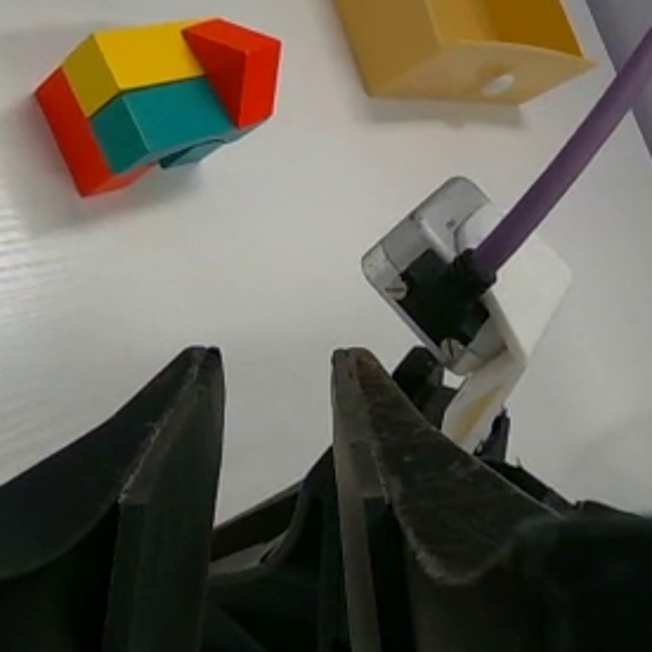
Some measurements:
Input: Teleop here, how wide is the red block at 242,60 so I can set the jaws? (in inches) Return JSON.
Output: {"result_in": 1.3}
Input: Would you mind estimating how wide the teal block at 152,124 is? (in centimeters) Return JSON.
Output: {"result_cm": 2.8}
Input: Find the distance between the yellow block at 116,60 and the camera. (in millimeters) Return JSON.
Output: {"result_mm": 351}
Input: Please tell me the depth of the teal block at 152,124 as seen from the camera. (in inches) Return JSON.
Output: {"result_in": 13.9}
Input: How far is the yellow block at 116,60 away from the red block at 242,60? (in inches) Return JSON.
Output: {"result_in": 2.1}
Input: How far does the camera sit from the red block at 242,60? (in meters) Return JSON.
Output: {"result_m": 0.380}
